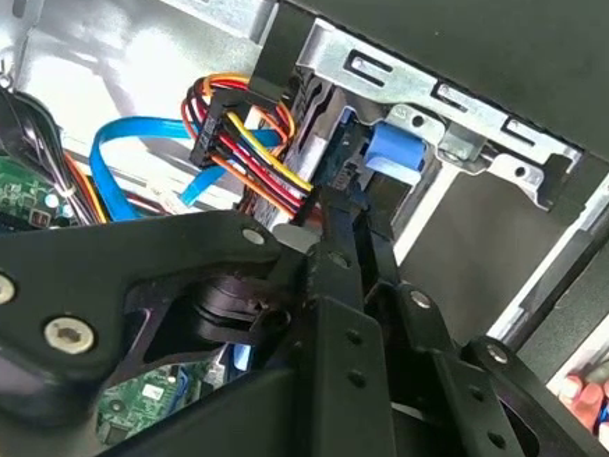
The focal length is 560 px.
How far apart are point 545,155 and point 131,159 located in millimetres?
243

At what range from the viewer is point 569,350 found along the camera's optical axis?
0.177 meters

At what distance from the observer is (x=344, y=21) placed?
0.133 meters

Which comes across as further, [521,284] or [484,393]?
[521,284]

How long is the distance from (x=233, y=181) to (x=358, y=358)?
0.841ft

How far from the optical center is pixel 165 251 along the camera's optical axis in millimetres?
94

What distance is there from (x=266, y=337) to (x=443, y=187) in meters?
0.084

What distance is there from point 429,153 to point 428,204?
0.016 m

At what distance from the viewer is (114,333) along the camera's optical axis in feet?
0.239

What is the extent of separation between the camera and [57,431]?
0.221 ft

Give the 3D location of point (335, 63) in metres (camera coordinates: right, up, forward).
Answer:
(0.008, 0.041, 0.140)

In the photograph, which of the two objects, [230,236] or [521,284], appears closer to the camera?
[230,236]

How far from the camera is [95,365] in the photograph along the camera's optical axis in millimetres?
67

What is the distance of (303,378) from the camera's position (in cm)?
8.2

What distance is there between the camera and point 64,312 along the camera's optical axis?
72 millimetres

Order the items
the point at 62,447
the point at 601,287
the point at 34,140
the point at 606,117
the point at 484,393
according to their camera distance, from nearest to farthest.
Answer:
the point at 62,447 < the point at 484,393 < the point at 606,117 < the point at 601,287 < the point at 34,140

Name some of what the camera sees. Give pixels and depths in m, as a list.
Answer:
- blue rail (400, 148): 0.162 m

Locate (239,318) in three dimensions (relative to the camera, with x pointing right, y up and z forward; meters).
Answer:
(-0.013, -0.018, 0.112)
